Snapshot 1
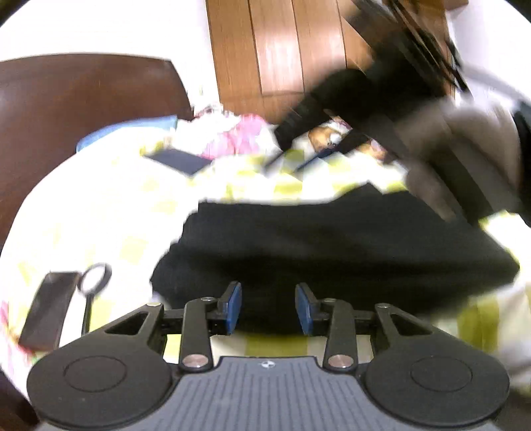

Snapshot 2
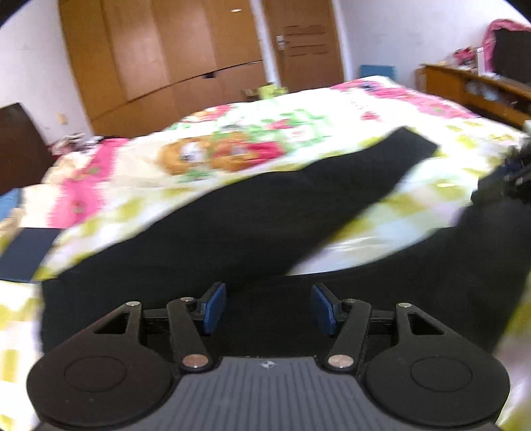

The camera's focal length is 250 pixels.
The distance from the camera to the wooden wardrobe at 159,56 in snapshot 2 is 1558 mm.
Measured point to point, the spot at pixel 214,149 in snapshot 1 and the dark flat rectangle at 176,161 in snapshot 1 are 231 mm apart.
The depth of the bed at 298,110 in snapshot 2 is 809 mm.
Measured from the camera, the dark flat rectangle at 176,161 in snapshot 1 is 620 mm away.
